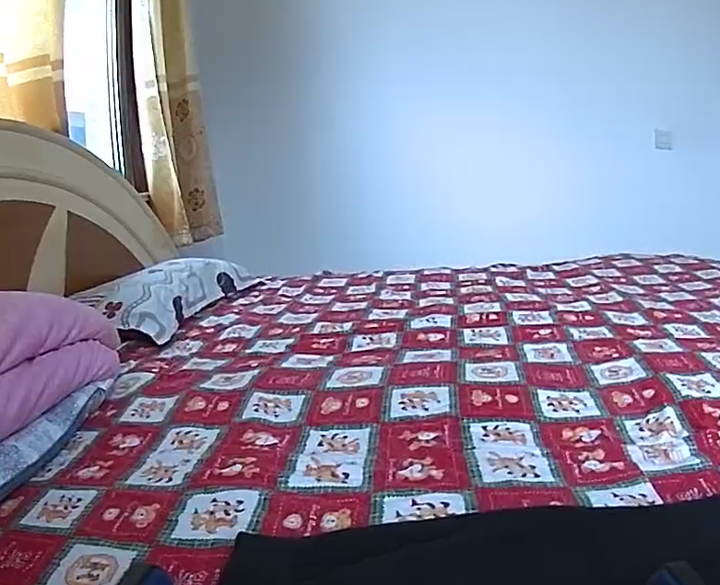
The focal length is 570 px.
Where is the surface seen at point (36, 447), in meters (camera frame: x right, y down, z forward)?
(-0.402, 0.168, 0.594)

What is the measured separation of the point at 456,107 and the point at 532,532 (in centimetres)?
213.0

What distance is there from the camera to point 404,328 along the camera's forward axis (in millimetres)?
1012

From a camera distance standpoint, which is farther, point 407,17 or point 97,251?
point 407,17

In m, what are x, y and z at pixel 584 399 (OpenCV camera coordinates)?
(0.288, 0.131, 0.680)

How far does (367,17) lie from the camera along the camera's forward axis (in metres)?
2.20

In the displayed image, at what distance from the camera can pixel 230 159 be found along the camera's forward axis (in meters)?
2.37

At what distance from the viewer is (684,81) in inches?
84.27

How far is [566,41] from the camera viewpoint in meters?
2.16

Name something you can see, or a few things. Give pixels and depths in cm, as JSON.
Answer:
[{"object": "bed", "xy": [517, 386], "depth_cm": 71.2}]

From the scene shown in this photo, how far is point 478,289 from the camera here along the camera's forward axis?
126.8 cm

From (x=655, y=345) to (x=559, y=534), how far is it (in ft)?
1.81

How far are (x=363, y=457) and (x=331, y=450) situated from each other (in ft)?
0.15

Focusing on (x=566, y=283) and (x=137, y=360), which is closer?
(x=137, y=360)

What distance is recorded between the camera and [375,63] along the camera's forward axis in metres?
2.25

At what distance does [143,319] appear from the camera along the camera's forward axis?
1.04 m

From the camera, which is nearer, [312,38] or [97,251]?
[97,251]

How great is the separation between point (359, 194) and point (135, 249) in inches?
42.05
